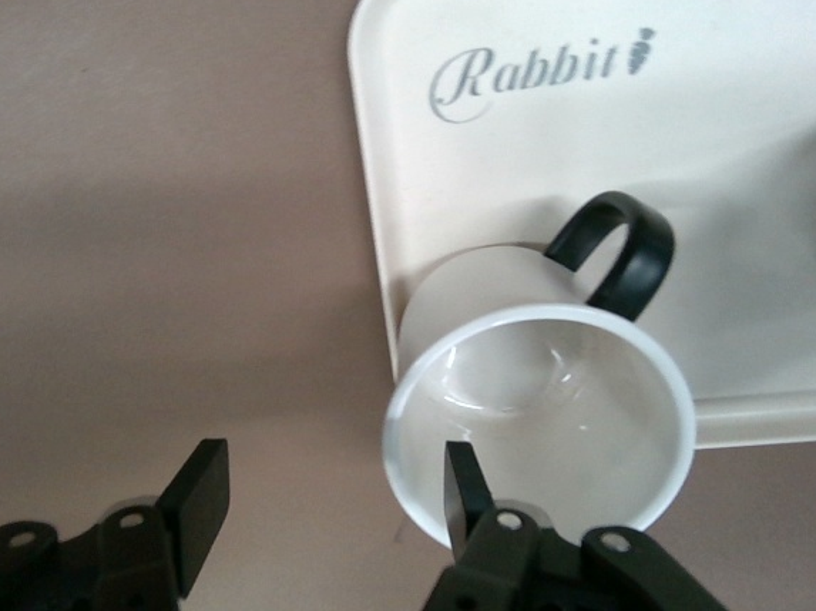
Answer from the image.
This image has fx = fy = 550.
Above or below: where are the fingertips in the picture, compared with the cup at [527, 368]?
below

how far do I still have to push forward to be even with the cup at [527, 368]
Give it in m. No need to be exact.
~0.08 m

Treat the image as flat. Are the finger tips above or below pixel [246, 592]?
above

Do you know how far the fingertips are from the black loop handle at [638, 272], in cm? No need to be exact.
~11 cm

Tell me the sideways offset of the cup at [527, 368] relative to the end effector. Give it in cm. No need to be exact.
8 cm to the right

